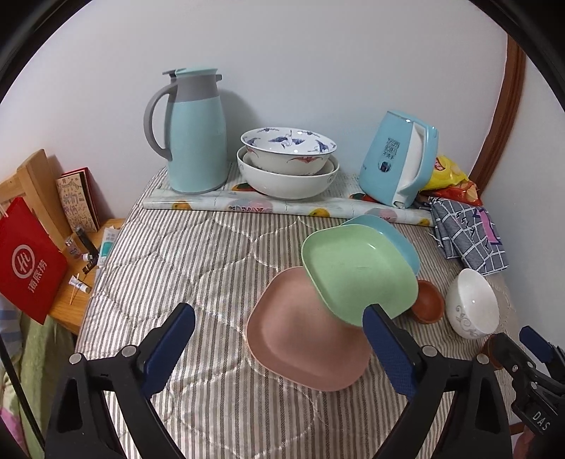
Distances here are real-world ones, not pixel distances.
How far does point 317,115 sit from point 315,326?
1.409 ft

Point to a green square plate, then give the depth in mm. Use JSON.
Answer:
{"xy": [357, 268], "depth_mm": 275}

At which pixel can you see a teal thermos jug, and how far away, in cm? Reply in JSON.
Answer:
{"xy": [196, 131], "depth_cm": 31.2}

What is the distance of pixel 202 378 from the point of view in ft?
0.642

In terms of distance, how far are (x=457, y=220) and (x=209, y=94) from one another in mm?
548

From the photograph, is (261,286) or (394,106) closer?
(261,286)

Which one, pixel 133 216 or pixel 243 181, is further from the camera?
pixel 243 181

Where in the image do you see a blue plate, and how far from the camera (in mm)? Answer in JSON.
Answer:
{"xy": [396, 237], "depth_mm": 341}

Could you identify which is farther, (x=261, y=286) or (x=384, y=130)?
(x=384, y=130)

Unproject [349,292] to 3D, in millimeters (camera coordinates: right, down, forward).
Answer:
(87, 58, 253)

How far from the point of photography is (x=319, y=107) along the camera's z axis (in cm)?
40.6

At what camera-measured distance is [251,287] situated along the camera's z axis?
0.281 m

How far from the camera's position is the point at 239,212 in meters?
0.373

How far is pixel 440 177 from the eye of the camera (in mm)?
419

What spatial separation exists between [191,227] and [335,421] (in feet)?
1.136

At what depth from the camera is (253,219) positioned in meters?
0.365

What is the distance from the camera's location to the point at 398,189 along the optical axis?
385 mm

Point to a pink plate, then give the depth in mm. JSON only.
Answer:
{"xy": [300, 335], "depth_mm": 238}

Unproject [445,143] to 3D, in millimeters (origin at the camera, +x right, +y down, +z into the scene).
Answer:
(491, -300, 446)

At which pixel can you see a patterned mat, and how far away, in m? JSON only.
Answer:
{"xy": [283, 207], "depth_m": 0.367}

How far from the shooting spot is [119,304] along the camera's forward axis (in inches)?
9.24

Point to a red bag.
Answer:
[28, 261]

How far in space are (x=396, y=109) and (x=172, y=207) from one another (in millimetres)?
548
